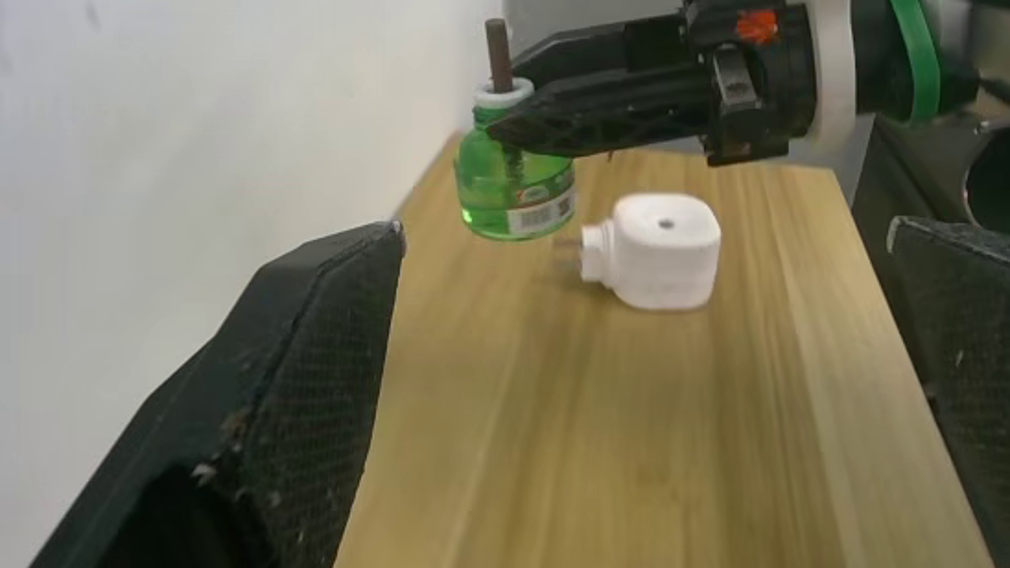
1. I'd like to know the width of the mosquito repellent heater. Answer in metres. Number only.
0.073
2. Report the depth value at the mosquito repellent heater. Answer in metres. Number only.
0.372
